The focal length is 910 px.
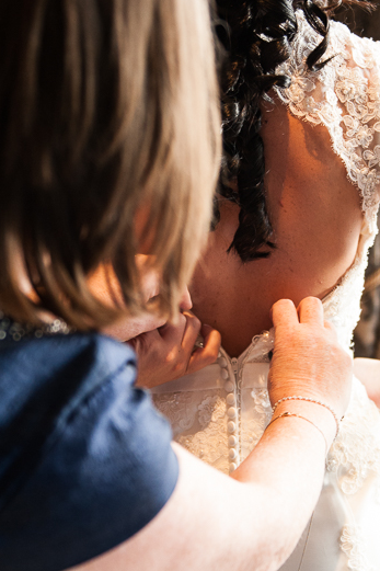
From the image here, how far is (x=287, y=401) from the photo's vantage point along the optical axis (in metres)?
0.91

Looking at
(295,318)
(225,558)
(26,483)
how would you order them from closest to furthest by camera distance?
1. (26,483)
2. (225,558)
3. (295,318)

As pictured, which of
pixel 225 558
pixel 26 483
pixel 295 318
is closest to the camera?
pixel 26 483

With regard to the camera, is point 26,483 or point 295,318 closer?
point 26,483

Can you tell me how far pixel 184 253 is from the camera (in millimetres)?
691

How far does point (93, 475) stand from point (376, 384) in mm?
843

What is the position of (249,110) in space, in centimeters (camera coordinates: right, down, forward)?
(7, -20, 109)

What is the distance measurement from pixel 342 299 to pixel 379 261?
163 cm

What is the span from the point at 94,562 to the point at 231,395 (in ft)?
1.68

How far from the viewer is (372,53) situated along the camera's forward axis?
1.16m

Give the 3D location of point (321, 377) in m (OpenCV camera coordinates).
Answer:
(0.14, 0.10, 0.95)

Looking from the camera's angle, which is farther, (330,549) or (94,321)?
(330,549)

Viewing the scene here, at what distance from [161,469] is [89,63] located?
275mm

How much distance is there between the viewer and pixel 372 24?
2.71 m

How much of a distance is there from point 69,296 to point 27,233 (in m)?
0.05

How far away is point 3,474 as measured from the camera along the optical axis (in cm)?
58

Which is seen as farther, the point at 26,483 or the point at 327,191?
the point at 327,191

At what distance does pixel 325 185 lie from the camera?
1.12 meters

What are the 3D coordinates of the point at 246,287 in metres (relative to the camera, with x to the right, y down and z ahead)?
(0.07, 0.00, 1.17)

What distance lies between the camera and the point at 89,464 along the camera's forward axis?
1.95ft

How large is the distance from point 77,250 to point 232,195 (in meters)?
0.50

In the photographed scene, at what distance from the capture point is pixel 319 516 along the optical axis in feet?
3.59

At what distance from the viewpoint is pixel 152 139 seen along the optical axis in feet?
2.06
